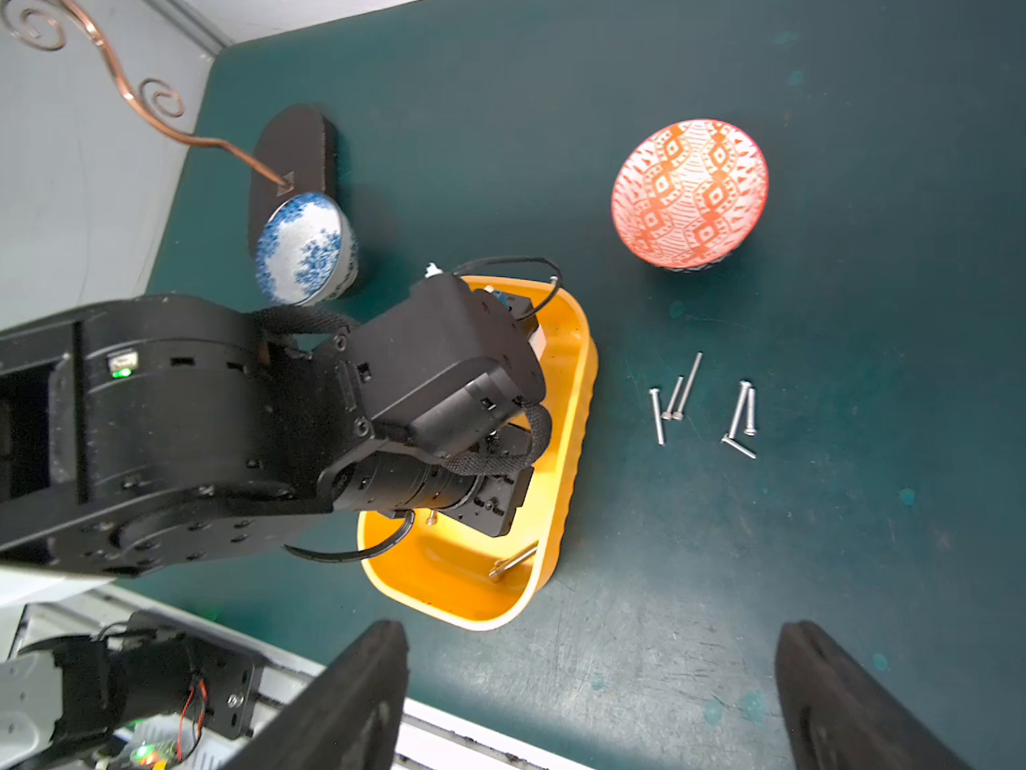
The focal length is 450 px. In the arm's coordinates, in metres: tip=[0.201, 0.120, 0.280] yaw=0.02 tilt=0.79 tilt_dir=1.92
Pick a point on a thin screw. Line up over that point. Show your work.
Thin screw: pixel (678, 413)
Going straight down, the gripper lands at: (692, 564)
Error right in the image ≈ -0.004 m
Error up in the image ≈ 0.107 m
Image right, in the arm's axes = (cos(yaw), sin(yaw)) = (cos(0.02), sin(0.02)) = (1.000, 0.020)
Image up, in the arm's axes = (-sin(yaw), cos(yaw)) = (-0.020, 1.000)
Move = error right · image right + error up · image up = -0.004 · (1.000, 0.020) + 0.107 · (-0.020, 1.000) = (-0.006, 0.107) m
Target = tip + move = (0.201, 0.120) + (-0.006, 0.107) = (0.195, 0.227) m
Length of the move = √((-0.006)² + 0.107²) = 0.107 m
Lined up before moving (within 0.02 m)? 0.107 ≥ 0.02, so no
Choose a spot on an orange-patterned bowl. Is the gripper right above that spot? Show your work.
Orange-patterned bowl: pixel (692, 180)
Going straight down, the gripper lands at: (692, 564)
Error right in the image ≈ 0.020 m
Error up in the image ≈ 0.293 m
Image right, in the arm's axes = (cos(yaw), sin(yaw)) = (cos(0.02), sin(0.02)) = (1.000, 0.020)
Image up, in the arm's axes = (-sin(yaw), cos(yaw)) = (-0.020, 1.000)
Move = error right · image right + error up · image up = 0.020 · (1.000, 0.020) + 0.293 · (-0.020, 1.000) = (0.014, 0.293) m
Target = tip + move = (0.201, 0.120) + (0.014, 0.293) = (0.215, 0.413) m
Length of the move = √(0.014² + 0.293²) = 0.293 m
Lined up (within 0.02 m)? 0.293 ≥ 0.02, so no
